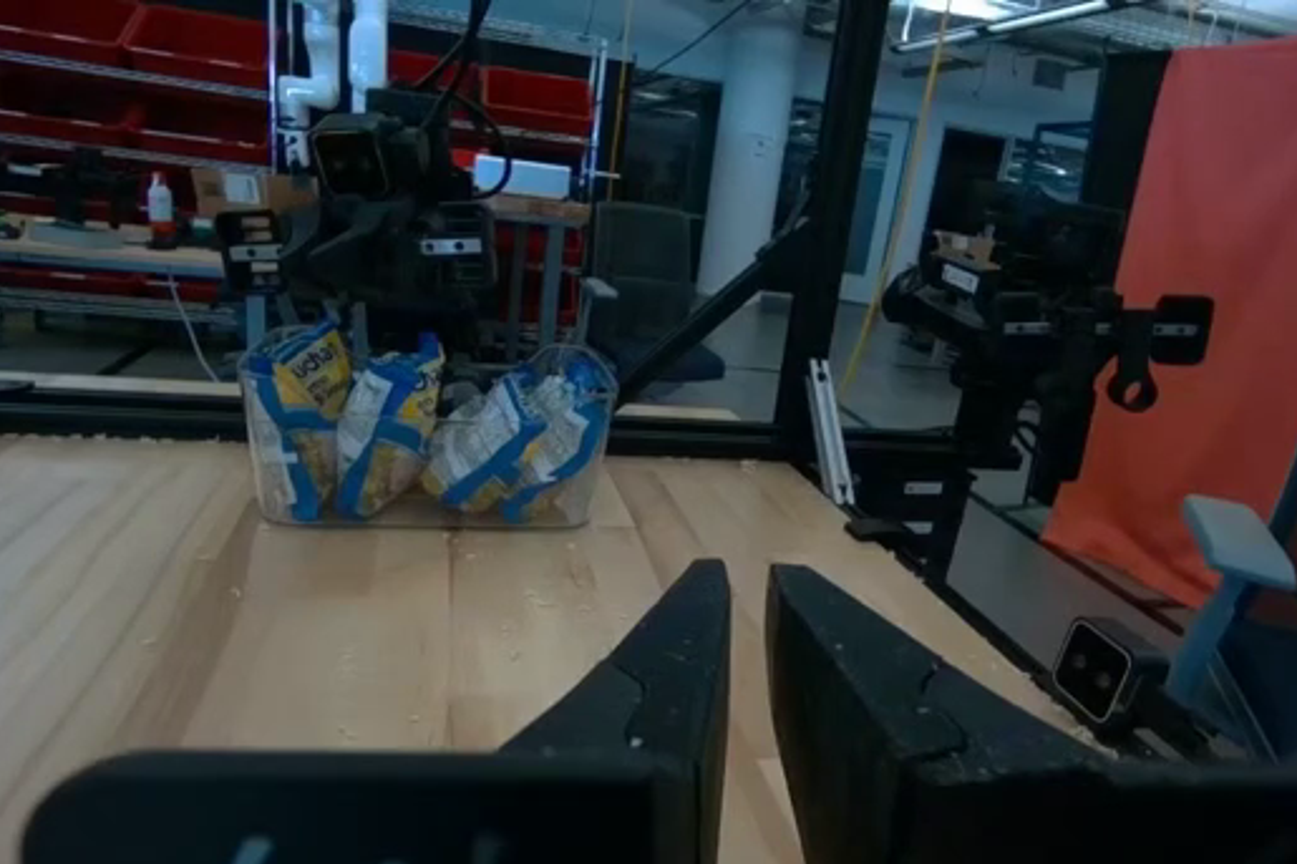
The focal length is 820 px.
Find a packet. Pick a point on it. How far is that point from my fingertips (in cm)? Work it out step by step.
Where the fingertips would meet: at (761, 604), depth ≈ 11.0 cm
Packet: at (386, 426), depth ≈ 54.0 cm
Ahead = object depth - fingertip depth = 54.0 - 11.0 = 43.0 cm
Right of the fingertips ≈ -20.8 cm
Down from the fingertips ≈ -4.2 cm
Distance = sqrt(ahead^2 + right^2 + down^2) = sqrt(43.0^2 + (-20.8)^2 + (-4.2)^2) = 48.0 cm
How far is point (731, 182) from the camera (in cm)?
479.4
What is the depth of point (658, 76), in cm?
467.4
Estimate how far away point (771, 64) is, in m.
4.646
